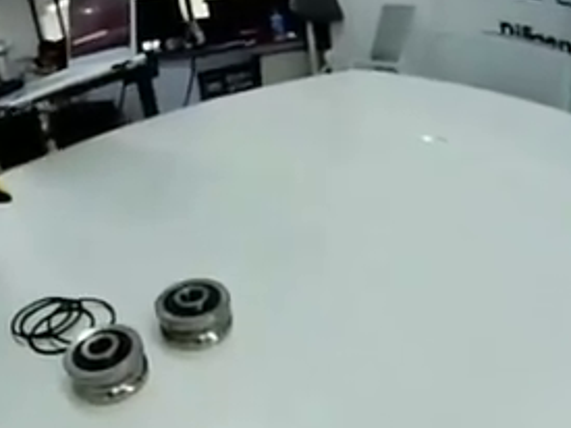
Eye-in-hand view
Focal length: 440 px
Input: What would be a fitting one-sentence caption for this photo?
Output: Two metal bearings and some thin black rings sit on a white table in a cluttered room.
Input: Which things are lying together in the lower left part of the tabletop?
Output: two metal bearings, several black rings
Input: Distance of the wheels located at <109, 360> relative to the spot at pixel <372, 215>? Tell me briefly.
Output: approx 24.2 cm
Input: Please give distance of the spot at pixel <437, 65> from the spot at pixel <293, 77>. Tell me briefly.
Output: Around 90.1 cm, point to point.
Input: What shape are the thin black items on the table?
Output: circular loops
